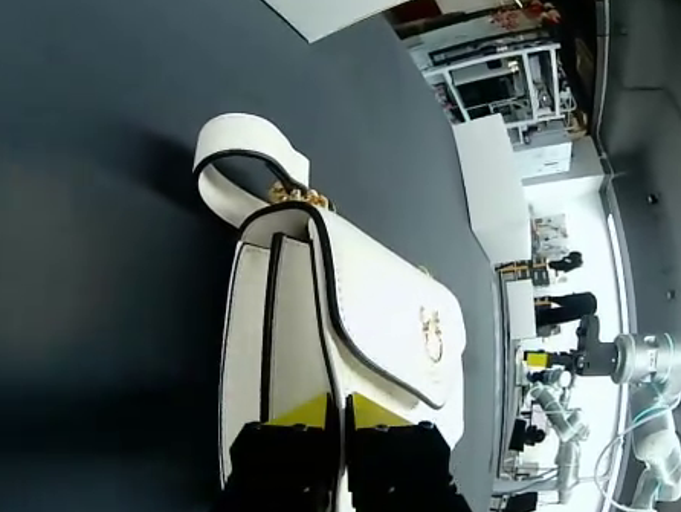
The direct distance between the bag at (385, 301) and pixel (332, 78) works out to 228 mm.
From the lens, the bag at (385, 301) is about 137 mm away.
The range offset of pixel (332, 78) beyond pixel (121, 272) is 169 mm.
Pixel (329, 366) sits 106 mm from the camera.
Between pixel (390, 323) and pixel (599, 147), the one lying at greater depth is pixel (599, 147).
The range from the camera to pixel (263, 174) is 175 mm.
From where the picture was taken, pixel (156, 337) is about 108 mm away.
